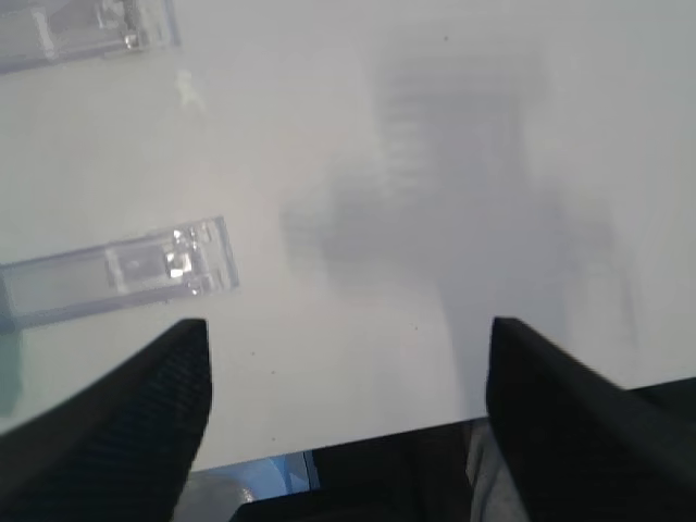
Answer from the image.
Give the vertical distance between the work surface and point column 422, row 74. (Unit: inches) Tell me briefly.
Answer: It's 0.0in up.
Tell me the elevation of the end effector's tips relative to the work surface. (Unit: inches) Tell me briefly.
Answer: The drop is 6.1in.
